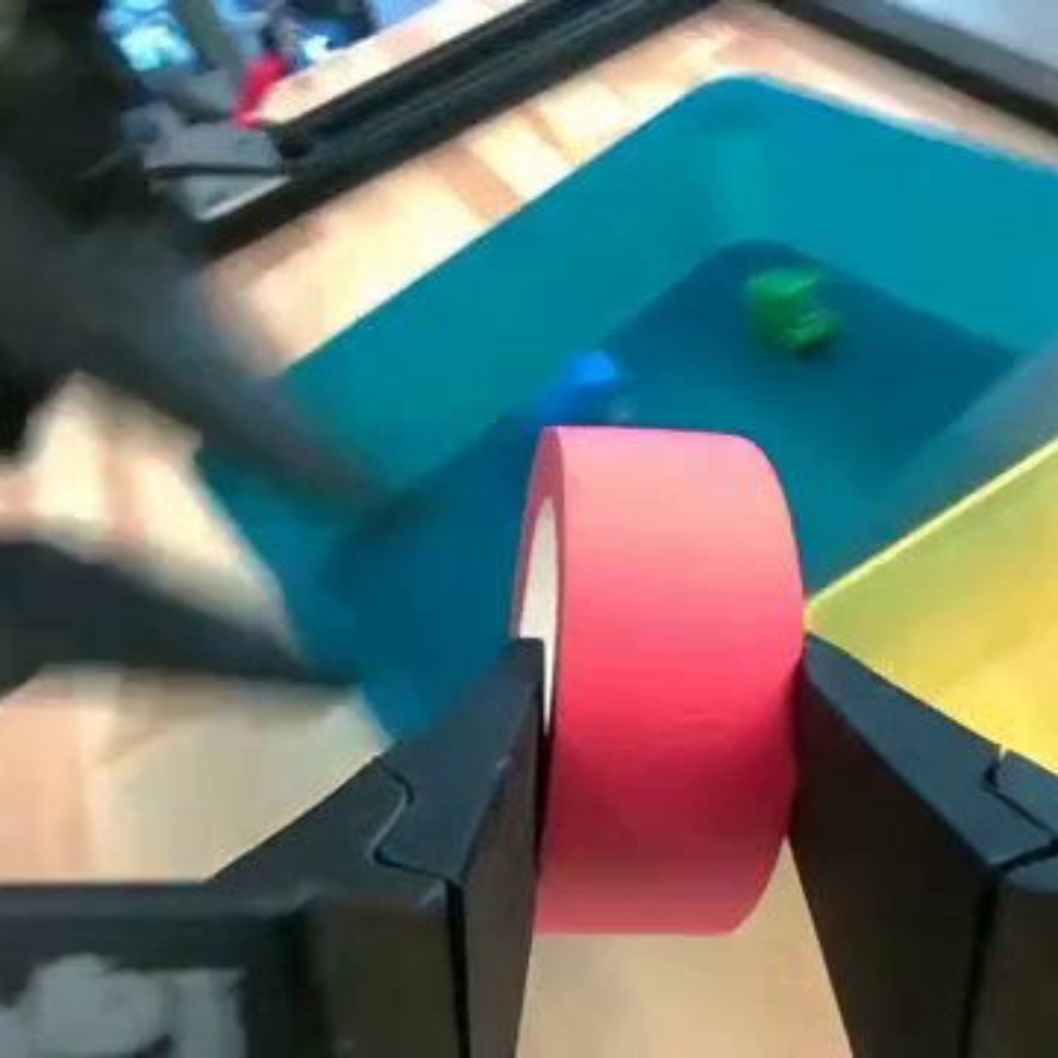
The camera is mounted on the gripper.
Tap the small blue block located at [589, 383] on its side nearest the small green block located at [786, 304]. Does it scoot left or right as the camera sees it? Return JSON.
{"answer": "left"}
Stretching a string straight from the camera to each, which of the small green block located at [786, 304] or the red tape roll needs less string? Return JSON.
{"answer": "the red tape roll"}
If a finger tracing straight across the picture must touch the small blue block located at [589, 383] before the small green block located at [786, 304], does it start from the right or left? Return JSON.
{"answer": "left"}
